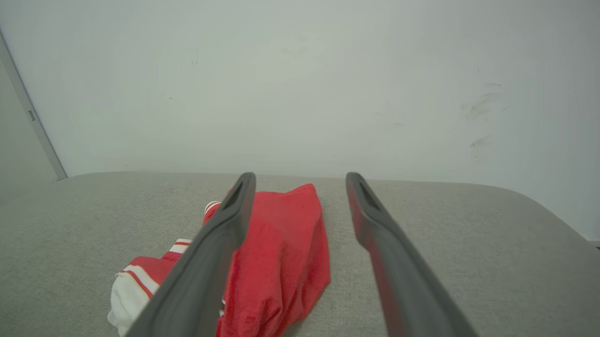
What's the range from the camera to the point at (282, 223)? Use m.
I'd say 0.242m.
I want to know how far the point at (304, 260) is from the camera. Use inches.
Roughly 8.7in from the viewpoint.
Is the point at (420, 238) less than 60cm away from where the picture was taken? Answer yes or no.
yes
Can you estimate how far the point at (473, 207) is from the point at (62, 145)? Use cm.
Estimated: 131.7cm.
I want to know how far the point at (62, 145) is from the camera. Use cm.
85.6cm.
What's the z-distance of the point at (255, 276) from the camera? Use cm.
Depth: 18.6cm.
